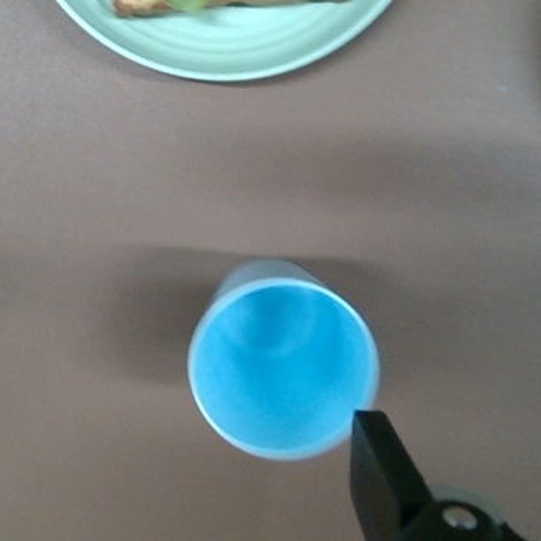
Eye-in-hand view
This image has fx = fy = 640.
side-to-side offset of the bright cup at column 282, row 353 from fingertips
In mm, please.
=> right 52
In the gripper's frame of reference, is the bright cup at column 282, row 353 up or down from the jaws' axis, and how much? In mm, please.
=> down 34
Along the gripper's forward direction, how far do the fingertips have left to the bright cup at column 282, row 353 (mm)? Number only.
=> 176
